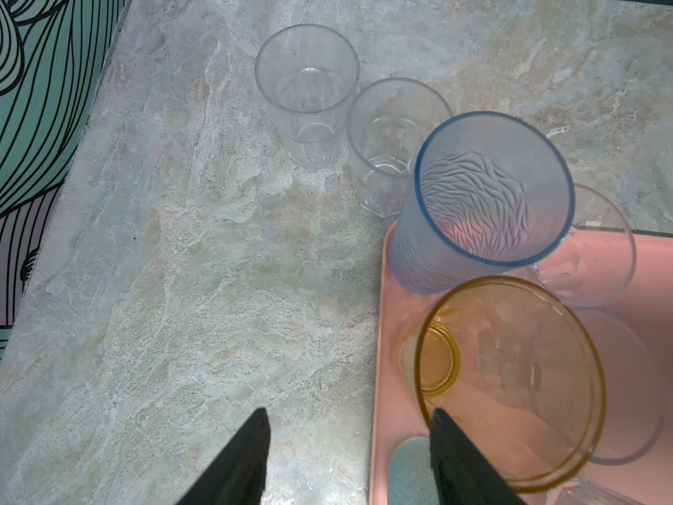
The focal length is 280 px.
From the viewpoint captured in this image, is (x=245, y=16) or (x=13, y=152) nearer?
(x=13, y=152)

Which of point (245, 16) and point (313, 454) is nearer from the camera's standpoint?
point (313, 454)

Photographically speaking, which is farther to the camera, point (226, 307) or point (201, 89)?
point (201, 89)

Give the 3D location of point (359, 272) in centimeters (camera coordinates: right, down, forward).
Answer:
(2.3, 1.8, 27.6)

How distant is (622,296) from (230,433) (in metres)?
0.383

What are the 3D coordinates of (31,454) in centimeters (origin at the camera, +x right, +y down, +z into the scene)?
(-25.0, 15.6, 24.2)

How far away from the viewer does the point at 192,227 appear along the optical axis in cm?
29.1

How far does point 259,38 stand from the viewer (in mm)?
352

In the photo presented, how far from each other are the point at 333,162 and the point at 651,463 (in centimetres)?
38.2

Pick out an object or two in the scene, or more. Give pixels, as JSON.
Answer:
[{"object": "orange tumbler", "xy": [506, 384]}, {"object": "clear glass", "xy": [585, 262]}]

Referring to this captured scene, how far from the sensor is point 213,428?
24.4cm

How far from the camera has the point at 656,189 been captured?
0.293 meters

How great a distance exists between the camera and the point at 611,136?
1.018 ft

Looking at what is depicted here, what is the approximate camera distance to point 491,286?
12.9 centimetres

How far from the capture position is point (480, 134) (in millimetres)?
160

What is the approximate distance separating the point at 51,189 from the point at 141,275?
0.603 ft

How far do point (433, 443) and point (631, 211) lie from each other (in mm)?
361

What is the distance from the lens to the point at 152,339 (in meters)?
0.264
